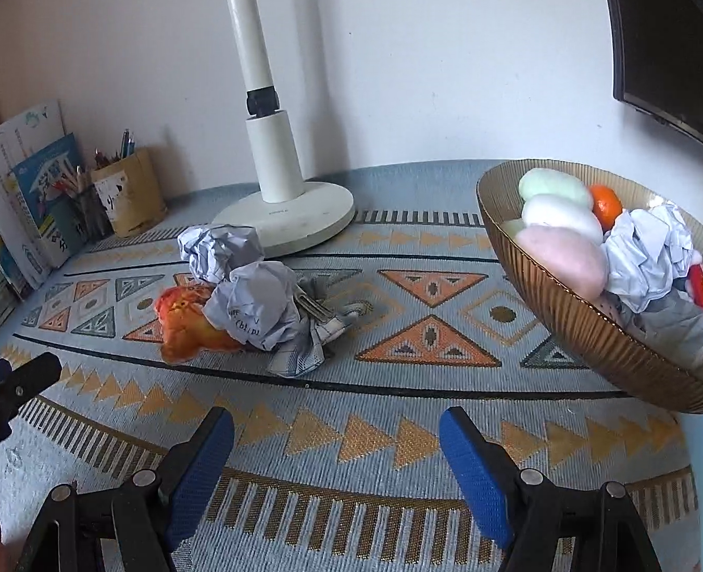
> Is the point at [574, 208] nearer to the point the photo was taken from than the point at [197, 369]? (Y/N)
Y
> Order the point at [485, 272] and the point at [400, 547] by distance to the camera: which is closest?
point at [400, 547]
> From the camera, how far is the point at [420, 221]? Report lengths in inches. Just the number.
11.4
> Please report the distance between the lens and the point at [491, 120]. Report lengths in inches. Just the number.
11.9
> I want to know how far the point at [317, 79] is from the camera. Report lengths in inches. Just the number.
12.7
